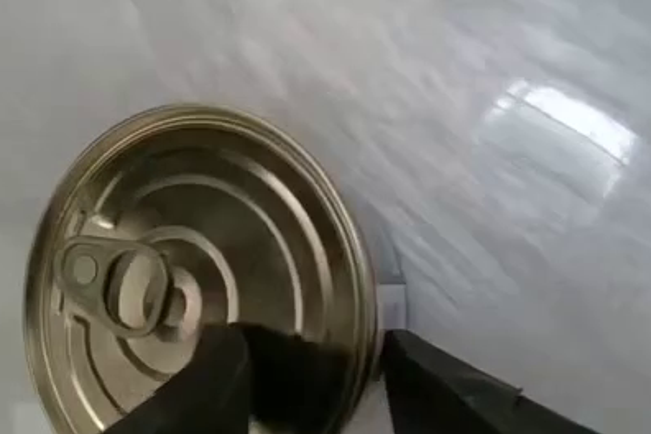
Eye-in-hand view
(1) What's the distance between the gripper's fingertips and the can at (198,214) in centimeters? Roughly is fine.
Solution: 4
